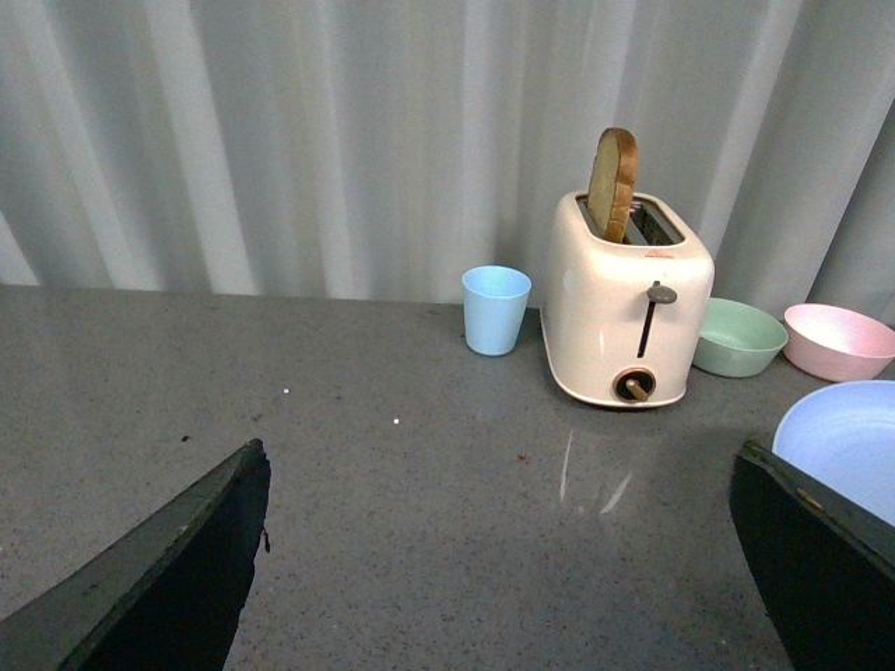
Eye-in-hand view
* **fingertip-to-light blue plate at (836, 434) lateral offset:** 30 centimetres right
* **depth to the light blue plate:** 43 centimetres
